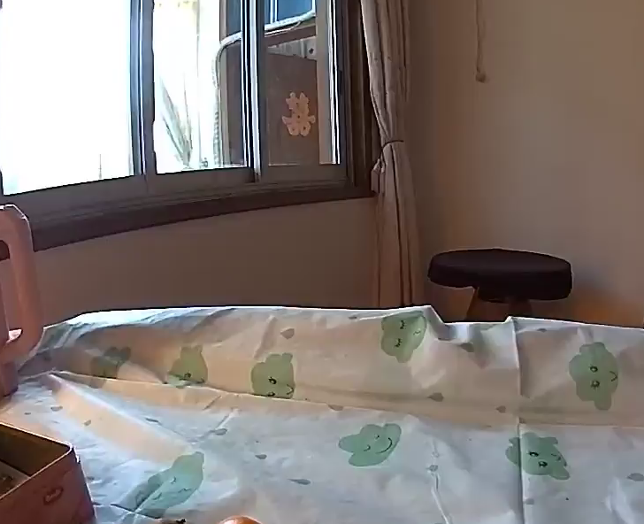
closer to camera (the spot at (271, 215) vs the spot at (63, 7)): the spot at (63, 7)
closer to camera (the spot at (27, 148) vs the spot at (334, 107)): the spot at (27, 148)
closer to camera (the spot at (19, 19) vs the spot at (226, 208)): the spot at (19, 19)
range to the spot at (30, 220): 1.30 metres
line length the spot at (334, 107) to the spot at (271, 215): 0.73 metres
direct distance the spot at (30, 220)–the spot at (19, 19): 0.59 metres
